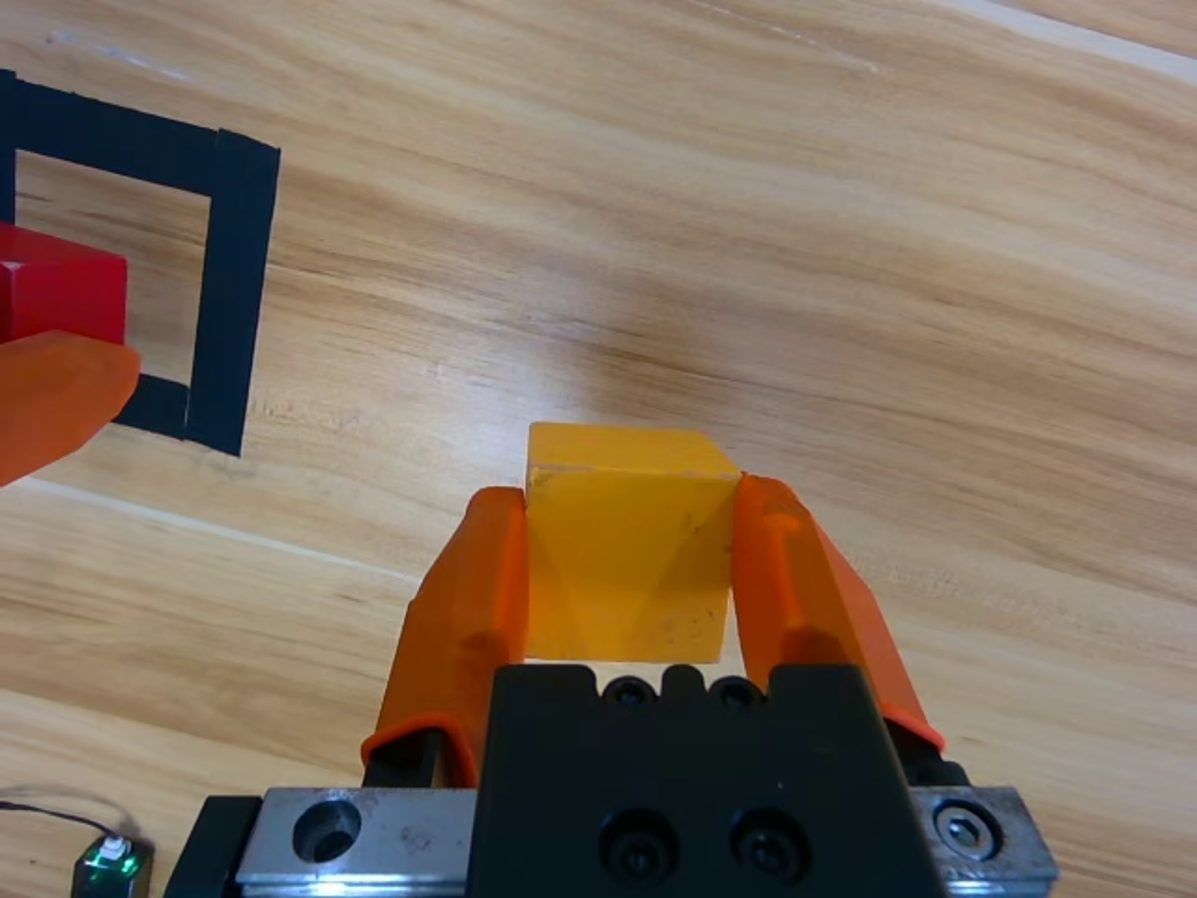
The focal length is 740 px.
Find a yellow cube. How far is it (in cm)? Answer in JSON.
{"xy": [629, 504], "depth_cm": 13.7}
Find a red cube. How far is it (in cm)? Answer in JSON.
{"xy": [60, 285], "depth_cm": 18.2}
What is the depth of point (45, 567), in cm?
26.8
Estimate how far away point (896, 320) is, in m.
0.23
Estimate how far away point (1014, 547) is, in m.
0.25
